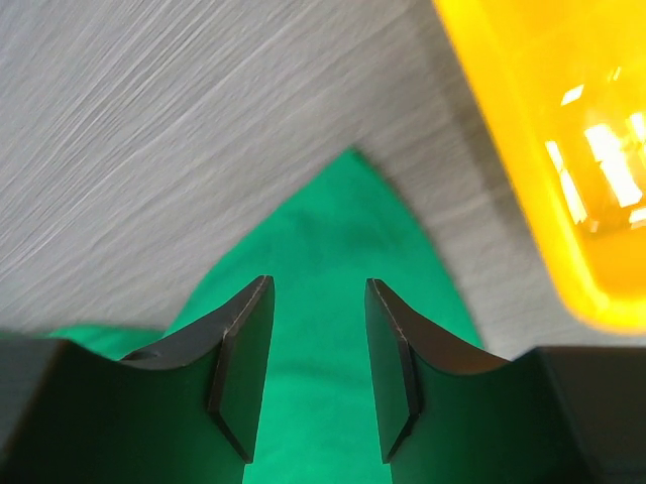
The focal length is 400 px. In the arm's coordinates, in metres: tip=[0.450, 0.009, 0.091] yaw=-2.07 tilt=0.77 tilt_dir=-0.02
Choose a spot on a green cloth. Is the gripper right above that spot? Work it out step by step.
Green cloth: pixel (344, 232)
Going straight down, the gripper lands at: (376, 248)
Gap right in the picture ≈ -0.018 m
Gap up in the picture ≈ 0.008 m
Picture right, in the arm's axes = (cos(yaw), sin(yaw)) = (cos(-2.07), sin(-2.07)) = (-0.479, -0.878)
Picture up, in the arm's axes = (-sin(yaw), cos(yaw)) = (0.878, -0.479)
Move = gap right × picture right + gap up × picture up = -0.018 × (-0.479, -0.878) + 0.008 × (0.878, -0.479) = (0.016, 0.012) m
Goal = tip + move = (0.450, 0.009) + (0.016, 0.012) = (0.466, 0.021) m
Length of the move = √(0.016² + 0.012²) = 0.02000 m
Lined up (within 0.02 m)? 0.02000 ≥ 0.02, so no
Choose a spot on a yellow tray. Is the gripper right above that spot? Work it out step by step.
Yellow tray: pixel (555, 68)
Going straight down, the gripper lands at: (376, 248)
Gap right in the picture ≈ 0.077 m
Gap up in the picture ≈ 0.086 m
Picture right, in the arm's axes = (cos(yaw), sin(yaw)) = (cos(-2.07), sin(-2.07)) = (-0.479, -0.878)
Picture up, in the arm's axes = (-sin(yaw), cos(yaw)) = (0.878, -0.479)
Move = gap right × picture right + gap up × picture up = 0.077 × (-0.479, -0.878) + 0.086 × (0.878, -0.479) = (0.039, -0.109) m
Goal = tip + move = (0.450, 0.009) + (0.039, -0.109) = (0.489, -0.100) m
Length of the move = √(0.039² + (-0.109)²) = 0.116 m
Lined up (within 0.02 m)? 0.116 ≥ 0.02, so no
